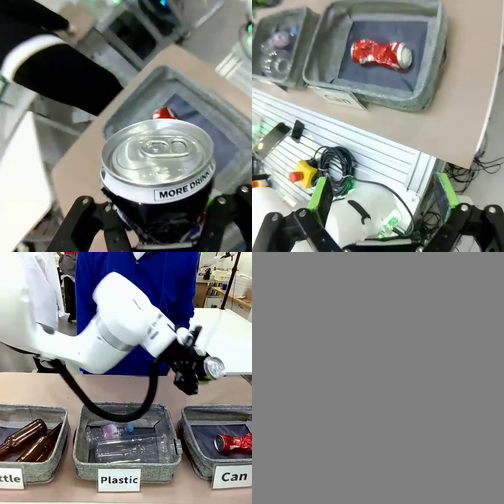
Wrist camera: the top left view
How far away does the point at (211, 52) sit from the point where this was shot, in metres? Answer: 1.435m
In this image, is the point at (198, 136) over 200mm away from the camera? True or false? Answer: false
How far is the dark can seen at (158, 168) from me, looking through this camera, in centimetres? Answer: 9.8cm
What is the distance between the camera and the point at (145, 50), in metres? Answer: 1.639m
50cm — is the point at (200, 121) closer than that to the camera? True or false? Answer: true
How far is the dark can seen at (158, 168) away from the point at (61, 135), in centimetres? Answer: 229.0cm
